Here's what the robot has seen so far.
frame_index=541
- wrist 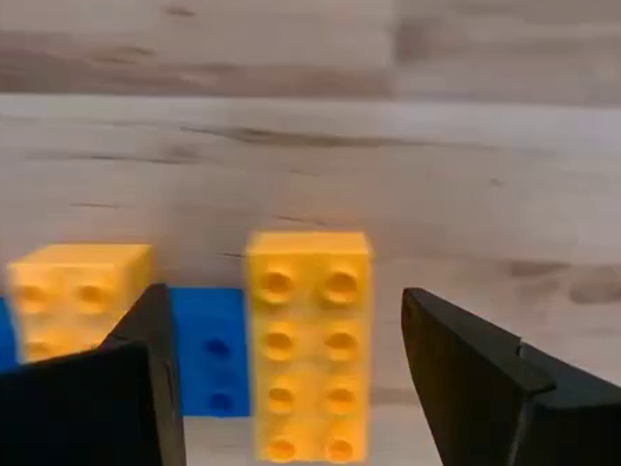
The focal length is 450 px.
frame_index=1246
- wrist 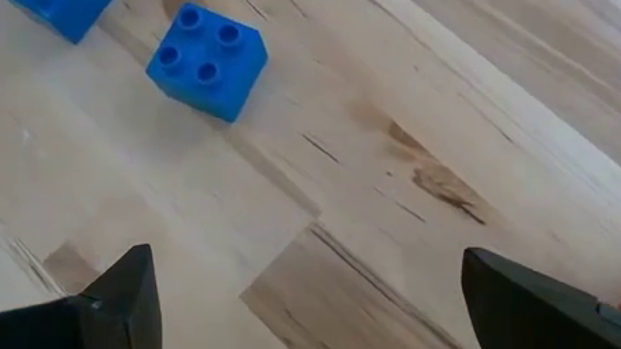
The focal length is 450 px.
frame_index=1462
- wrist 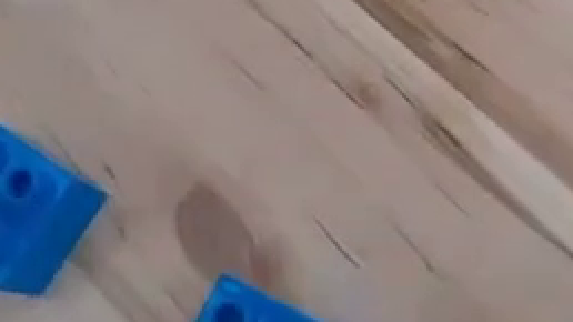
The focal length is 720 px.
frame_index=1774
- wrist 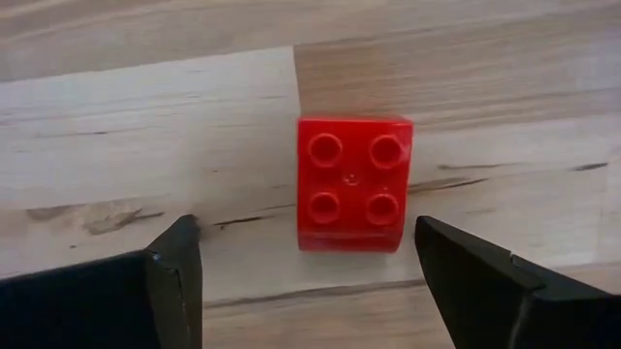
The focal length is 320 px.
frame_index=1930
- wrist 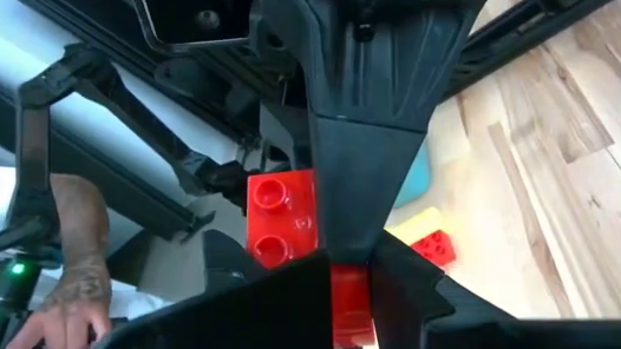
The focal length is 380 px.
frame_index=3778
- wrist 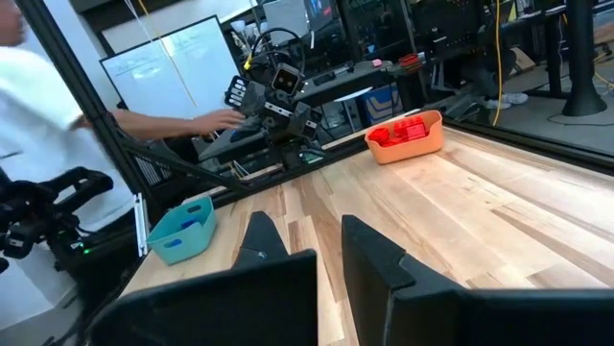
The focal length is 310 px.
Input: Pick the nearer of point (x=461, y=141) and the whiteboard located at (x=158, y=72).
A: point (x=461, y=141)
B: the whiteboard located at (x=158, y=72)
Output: A
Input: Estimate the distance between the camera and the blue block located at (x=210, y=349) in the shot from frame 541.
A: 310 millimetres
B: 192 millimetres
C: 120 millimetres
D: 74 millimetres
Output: C
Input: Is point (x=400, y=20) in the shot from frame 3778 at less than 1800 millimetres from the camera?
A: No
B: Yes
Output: A
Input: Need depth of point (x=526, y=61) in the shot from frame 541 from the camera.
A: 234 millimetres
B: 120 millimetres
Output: B
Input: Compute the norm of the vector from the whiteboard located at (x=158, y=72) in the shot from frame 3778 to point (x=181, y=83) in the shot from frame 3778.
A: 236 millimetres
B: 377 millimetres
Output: A
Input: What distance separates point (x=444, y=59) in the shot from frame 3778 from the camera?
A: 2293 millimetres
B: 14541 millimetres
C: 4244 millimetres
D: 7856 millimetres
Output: A
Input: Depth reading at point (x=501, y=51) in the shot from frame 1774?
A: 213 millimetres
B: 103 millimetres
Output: B
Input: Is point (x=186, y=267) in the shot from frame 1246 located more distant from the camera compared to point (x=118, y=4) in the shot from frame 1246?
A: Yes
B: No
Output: B
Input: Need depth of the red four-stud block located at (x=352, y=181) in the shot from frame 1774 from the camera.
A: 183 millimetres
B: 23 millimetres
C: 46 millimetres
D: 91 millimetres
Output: D
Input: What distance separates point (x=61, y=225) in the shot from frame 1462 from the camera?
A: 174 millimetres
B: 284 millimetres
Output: A
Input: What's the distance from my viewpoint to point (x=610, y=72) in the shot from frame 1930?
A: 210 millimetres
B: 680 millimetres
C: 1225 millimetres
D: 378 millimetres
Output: D
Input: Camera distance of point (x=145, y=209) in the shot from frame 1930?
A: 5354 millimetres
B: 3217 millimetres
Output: B
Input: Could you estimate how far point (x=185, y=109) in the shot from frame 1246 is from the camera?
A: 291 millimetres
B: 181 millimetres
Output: B
